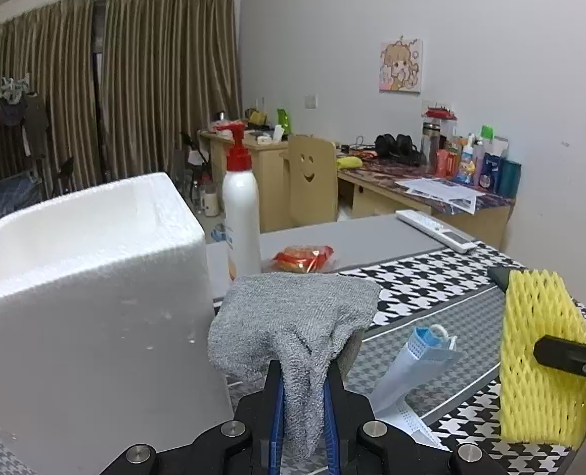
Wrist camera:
Operator: Find an open white foam box and give the pixel. Format: JSON
Robot: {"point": [88, 301]}
Operator: what's the real distance the spot at pixel (460, 112) to the grey knitted cloth seen at (295, 321)
In cm, please. Format: JSON
Robot: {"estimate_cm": 139.1}
Operator: The spot at pixel (414, 145) vs the blue face mask: is the first one nearer the camera? Format: JSON
Robot: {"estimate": false}
